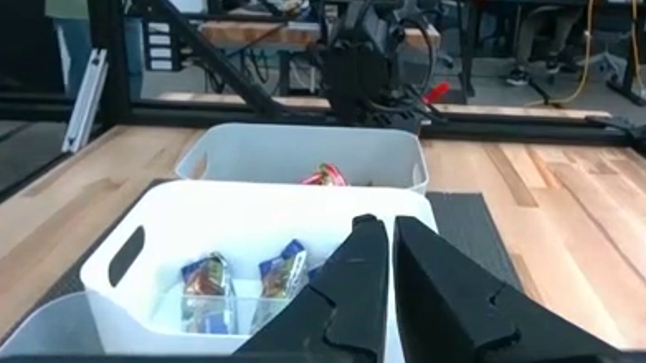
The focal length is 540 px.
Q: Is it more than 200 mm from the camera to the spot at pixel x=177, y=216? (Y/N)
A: Y
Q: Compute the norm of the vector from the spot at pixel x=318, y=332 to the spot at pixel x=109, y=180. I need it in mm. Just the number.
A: 580
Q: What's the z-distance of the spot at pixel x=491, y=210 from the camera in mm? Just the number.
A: 542
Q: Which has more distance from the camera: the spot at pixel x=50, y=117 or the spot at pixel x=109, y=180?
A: spot at pixel x=50, y=117
